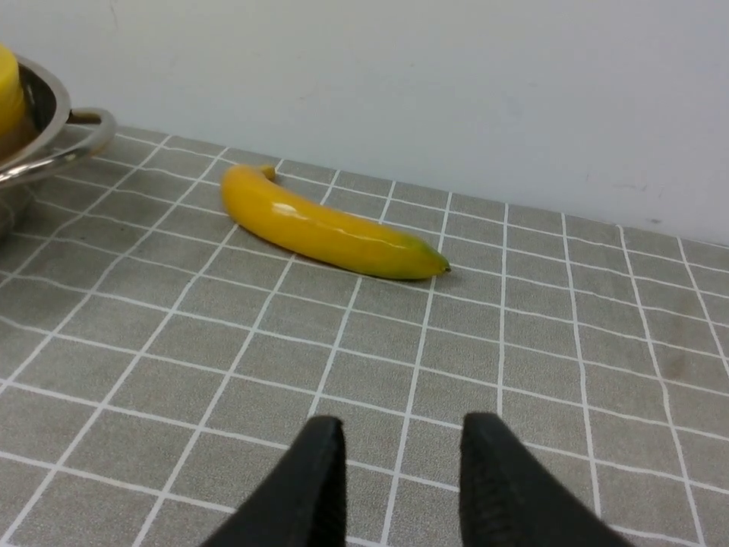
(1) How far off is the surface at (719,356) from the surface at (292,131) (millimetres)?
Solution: 381mm
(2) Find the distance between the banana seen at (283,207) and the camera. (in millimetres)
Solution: 477mm
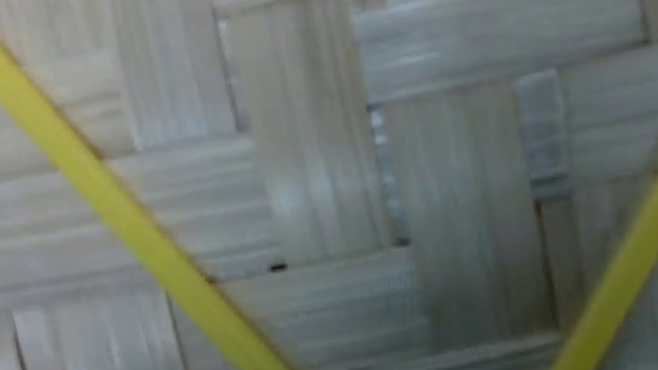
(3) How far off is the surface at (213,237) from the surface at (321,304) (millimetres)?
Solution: 15mm
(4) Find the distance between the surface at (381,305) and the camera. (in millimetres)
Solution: 129mm
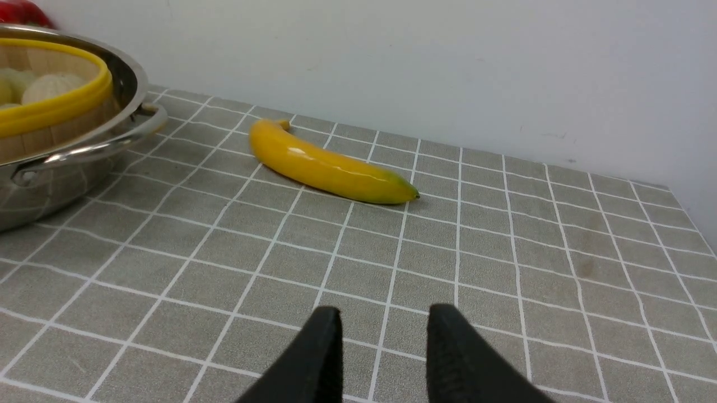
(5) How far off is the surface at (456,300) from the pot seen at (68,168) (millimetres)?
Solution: 295mm
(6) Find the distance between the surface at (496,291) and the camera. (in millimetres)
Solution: 391mm
